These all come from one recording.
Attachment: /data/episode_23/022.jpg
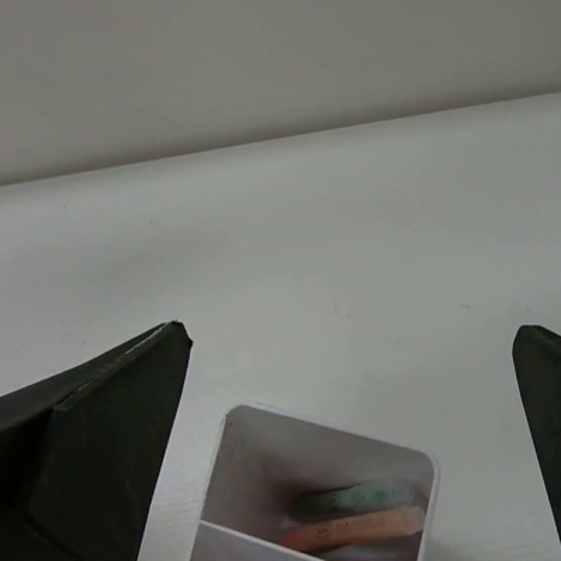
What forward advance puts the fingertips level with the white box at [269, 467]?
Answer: 0.023 m
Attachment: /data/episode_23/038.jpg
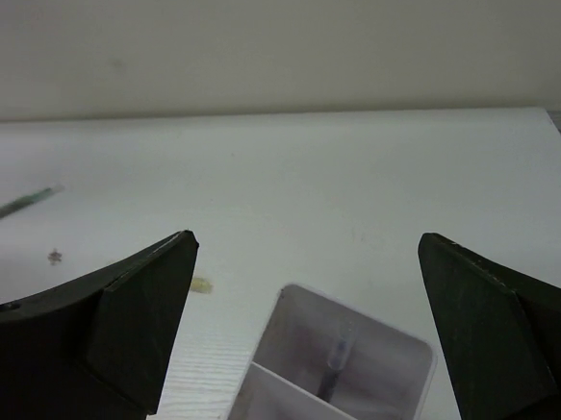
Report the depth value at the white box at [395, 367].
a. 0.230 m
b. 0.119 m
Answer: a. 0.230 m
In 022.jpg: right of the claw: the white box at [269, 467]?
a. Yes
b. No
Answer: b. No
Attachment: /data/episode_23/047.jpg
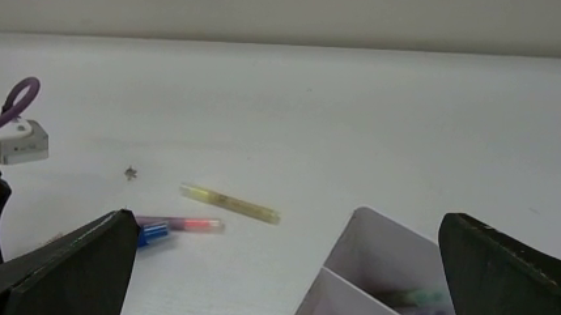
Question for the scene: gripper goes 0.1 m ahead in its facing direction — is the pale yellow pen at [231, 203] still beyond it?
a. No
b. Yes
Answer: b. Yes
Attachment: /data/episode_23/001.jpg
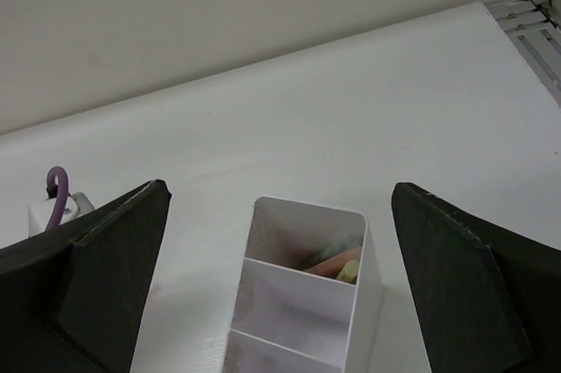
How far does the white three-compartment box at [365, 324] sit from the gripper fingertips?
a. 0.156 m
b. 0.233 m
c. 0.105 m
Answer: b. 0.233 m
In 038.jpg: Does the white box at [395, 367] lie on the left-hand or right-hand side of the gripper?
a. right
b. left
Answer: a. right
